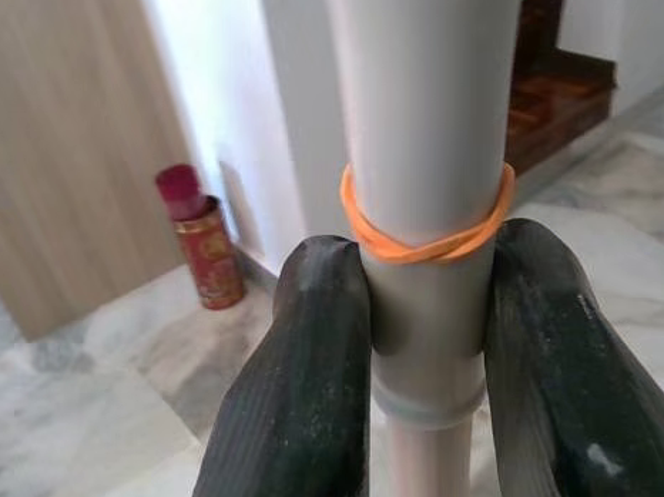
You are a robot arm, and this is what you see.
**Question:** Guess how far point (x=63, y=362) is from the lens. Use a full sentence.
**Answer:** In this image, the depth of point (x=63, y=362) is roughly 123.3 centimeters.

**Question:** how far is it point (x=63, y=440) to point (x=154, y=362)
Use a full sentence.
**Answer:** A straight line from point (x=63, y=440) to point (x=154, y=362) would be 20.2 centimeters long.

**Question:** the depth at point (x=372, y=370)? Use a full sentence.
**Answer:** Point (x=372, y=370) lies at roughly 10.0 centimeters from the camera.

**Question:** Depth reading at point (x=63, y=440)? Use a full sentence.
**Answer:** Point (x=63, y=440) appears at a camera distance of 106.8 centimeters.

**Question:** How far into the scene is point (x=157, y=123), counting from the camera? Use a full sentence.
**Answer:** In camera coordinates, point (x=157, y=123) has a depth of 125.7 centimeters.

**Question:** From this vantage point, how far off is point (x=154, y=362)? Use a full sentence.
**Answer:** Point (x=154, y=362) sits 118.9 centimeters from the camera.

